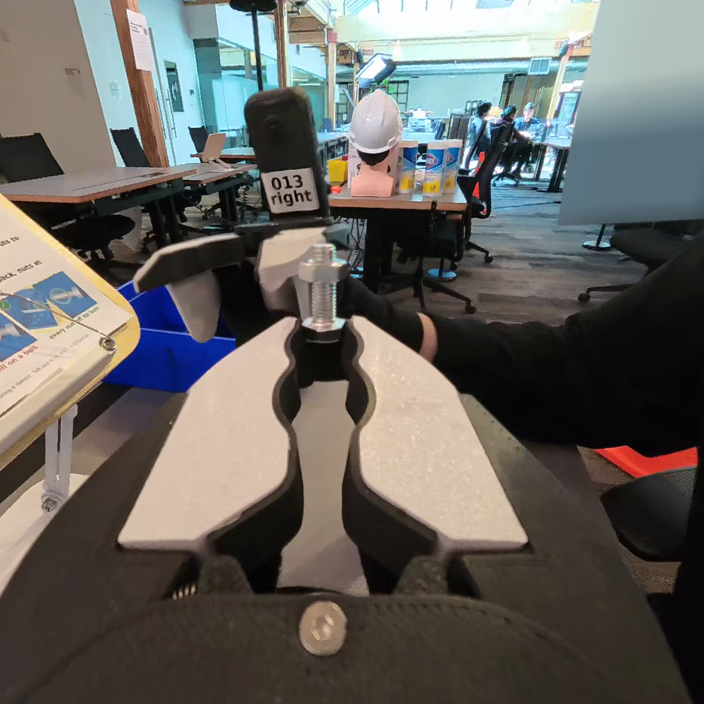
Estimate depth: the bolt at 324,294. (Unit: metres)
0.119m, roughly.
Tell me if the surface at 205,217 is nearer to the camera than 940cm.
Yes.
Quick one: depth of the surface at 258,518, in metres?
Looks like 0.065m.
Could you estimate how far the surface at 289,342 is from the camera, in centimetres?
It's about 11.1cm away.
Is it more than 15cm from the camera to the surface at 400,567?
No.
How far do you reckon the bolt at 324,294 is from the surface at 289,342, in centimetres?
Around 2.0cm, point to point.
